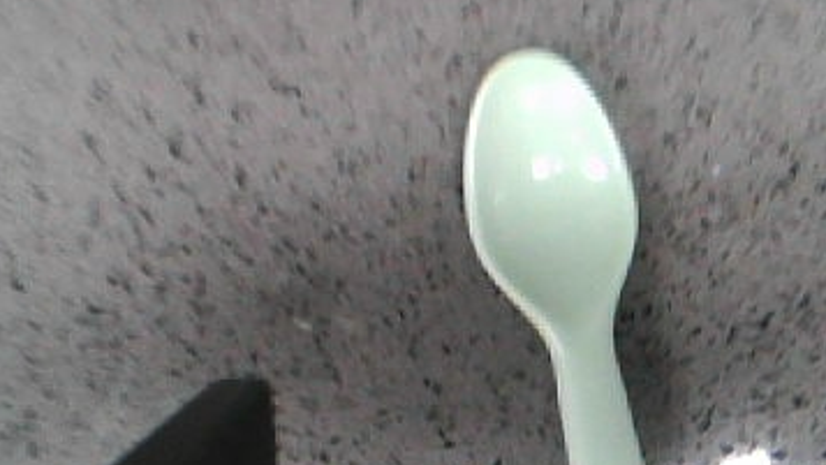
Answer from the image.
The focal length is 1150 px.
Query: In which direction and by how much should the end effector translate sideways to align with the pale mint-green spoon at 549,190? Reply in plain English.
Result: Laterally, the pale mint-green spoon at 549,190 lies away from the gripper tips by 0.4 cm left.
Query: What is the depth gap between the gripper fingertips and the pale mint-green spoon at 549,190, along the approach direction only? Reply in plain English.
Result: Depth-wise, along the approach, the pale mint-green spoon at 549,190 lies in front of the fingers by 10.4 cm.
